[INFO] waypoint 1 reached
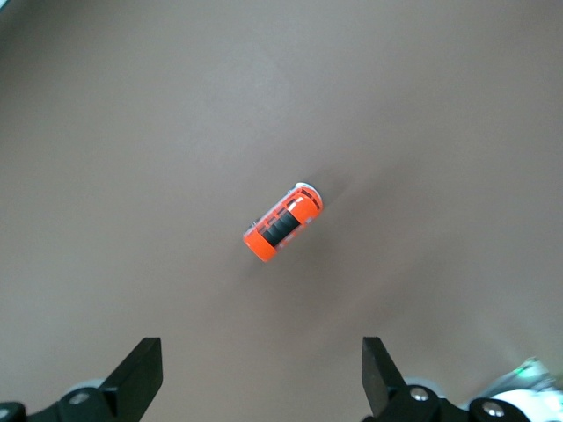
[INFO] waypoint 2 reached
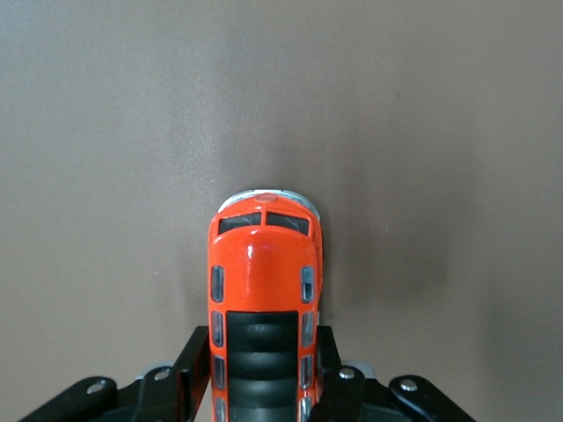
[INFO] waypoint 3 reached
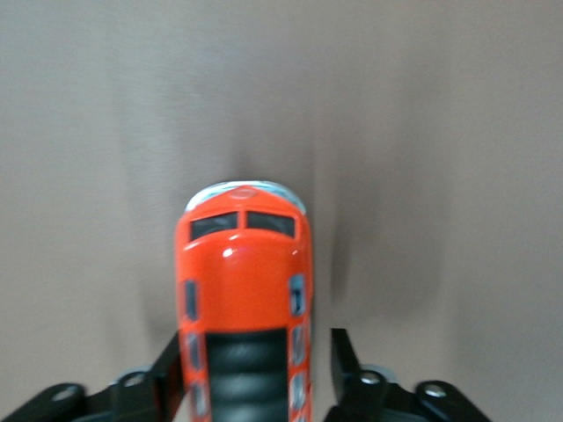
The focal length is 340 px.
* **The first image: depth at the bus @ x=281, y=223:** 18.1 inches
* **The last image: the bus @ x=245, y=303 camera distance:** 4.4 inches
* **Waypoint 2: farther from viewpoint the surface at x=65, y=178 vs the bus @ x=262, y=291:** the surface at x=65, y=178
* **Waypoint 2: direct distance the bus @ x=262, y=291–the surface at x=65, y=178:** 4.5 inches
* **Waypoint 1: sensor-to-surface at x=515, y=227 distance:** 20.4 inches
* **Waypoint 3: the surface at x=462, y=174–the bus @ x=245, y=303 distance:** 4.7 inches
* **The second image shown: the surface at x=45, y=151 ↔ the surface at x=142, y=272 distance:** 2.9 inches
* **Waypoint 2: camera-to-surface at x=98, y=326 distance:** 6.8 inches
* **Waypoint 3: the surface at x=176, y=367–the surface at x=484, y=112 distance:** 6.8 inches
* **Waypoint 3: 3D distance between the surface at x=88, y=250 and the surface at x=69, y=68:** 3.1 inches
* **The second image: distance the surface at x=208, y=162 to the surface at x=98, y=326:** 4.0 inches
